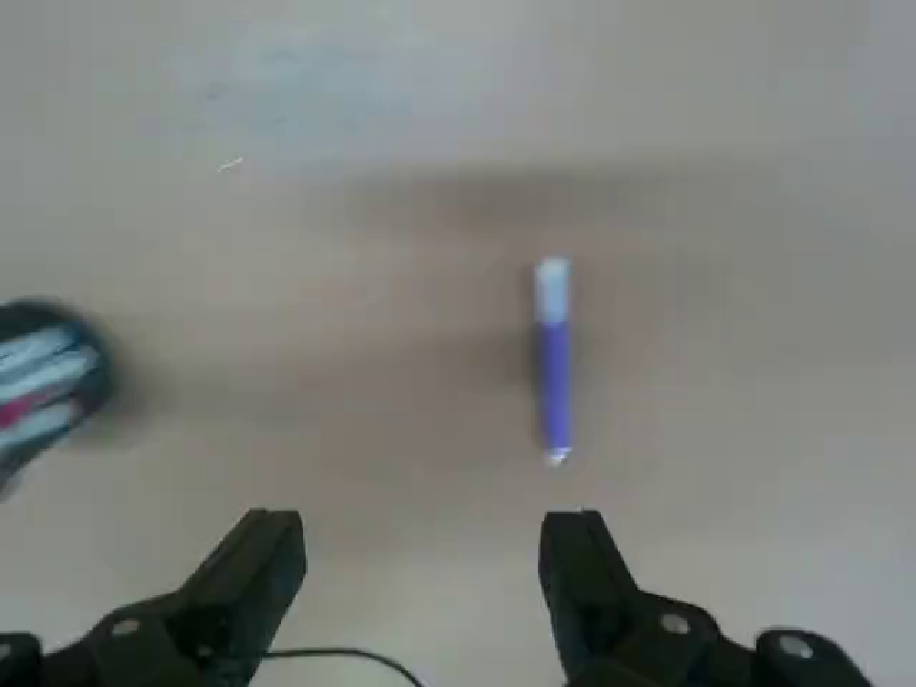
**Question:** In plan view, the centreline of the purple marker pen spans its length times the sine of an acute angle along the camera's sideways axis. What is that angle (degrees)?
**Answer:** 4 degrees

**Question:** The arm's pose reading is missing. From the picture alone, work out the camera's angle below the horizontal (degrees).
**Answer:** 68 degrees

